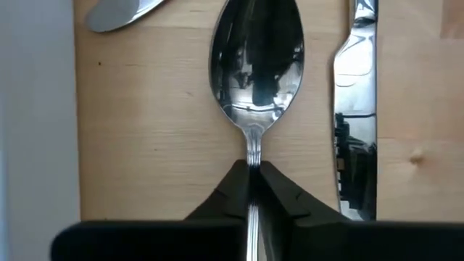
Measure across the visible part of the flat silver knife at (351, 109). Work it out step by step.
Actual span ≈ 2.0 cm
Edge pixels: (333, 109), (376, 110)
Span in the image = √((376 − 333)² + (110 − 109)²) = 43 px
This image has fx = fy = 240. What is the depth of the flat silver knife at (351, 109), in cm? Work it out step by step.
Distance = focal length × actual span ÷ span in the image = 240 × 2.0 ÷ 43 = 11.2 cm
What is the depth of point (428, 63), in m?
0.105
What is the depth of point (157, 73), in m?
0.101
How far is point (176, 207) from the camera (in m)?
0.106
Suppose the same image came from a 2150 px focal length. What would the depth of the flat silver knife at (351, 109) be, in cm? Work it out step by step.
Distance = focal length × actual span ÷ span in the image = 2150 × 2.0 ÷ 43 = 100.0 cm
